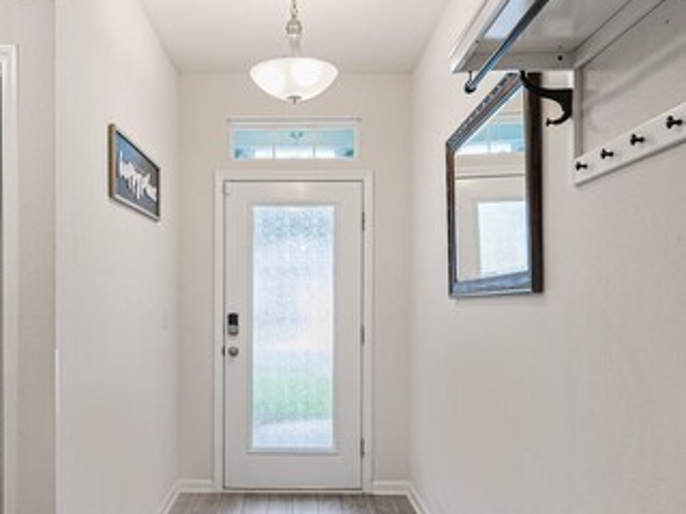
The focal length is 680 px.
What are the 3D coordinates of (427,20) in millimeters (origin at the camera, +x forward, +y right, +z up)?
(3454, 393, 1131)

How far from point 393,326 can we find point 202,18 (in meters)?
2.02

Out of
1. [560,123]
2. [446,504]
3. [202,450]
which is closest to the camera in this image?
[560,123]

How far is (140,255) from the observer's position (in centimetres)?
313

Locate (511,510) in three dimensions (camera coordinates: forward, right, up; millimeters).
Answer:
(2172, 528, -809)

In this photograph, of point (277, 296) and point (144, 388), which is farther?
point (277, 296)

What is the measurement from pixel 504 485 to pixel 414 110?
246cm

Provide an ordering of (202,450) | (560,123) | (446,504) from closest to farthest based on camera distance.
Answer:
1. (560,123)
2. (446,504)
3. (202,450)

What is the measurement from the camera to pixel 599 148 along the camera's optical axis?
157 centimetres

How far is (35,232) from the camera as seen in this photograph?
6.51ft

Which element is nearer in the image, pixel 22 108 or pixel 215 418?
pixel 22 108

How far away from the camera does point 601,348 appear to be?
5.17 ft

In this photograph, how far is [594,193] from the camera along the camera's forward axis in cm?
164

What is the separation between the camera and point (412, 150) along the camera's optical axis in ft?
13.7

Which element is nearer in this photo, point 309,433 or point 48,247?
point 48,247

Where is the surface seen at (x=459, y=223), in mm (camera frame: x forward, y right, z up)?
(2834, 461, 126)

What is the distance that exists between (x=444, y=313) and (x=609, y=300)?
5.45 feet

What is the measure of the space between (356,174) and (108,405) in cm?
220

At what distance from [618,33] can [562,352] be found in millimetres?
770

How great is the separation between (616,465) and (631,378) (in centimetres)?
20

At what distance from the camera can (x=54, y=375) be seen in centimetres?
196

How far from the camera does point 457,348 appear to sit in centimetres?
293

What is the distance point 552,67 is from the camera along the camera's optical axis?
170 cm
